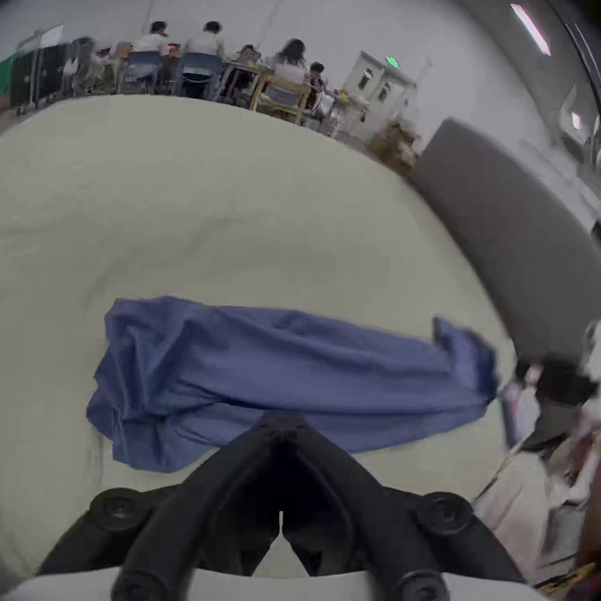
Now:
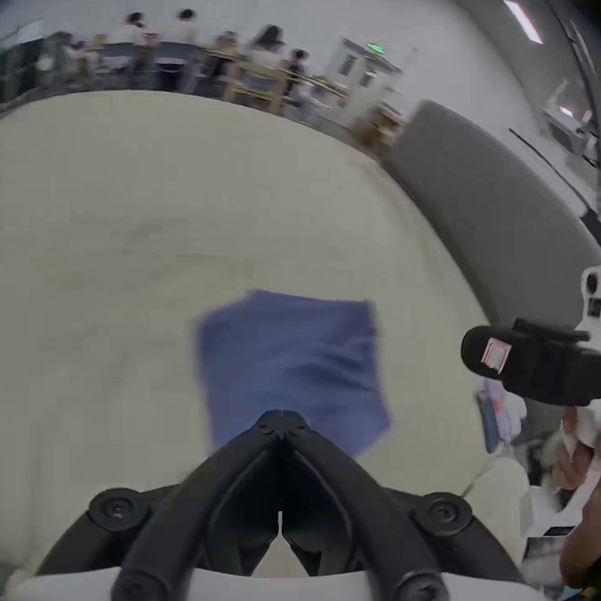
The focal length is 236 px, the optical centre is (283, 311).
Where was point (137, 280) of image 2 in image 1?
[230, 268]
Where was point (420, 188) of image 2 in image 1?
[443, 205]
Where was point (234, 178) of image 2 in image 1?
[294, 185]
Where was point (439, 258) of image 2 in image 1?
[463, 271]
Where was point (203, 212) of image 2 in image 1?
[276, 213]
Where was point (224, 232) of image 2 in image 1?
[299, 233]
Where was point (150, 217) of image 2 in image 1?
[228, 211]
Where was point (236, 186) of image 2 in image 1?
[298, 193]
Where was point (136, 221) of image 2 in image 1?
[216, 213]
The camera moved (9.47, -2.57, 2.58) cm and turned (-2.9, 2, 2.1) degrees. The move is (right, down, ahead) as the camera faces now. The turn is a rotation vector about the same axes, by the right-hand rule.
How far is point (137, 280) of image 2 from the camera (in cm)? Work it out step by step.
In image 1: (230, 268)
Lens distortion: too large to triangulate
Depth by eye ≈ 24.1 cm
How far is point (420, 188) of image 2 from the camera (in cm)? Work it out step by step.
In image 1: (443, 205)
Lens distortion: too large to triangulate
Depth by eye ≈ 89.5 cm
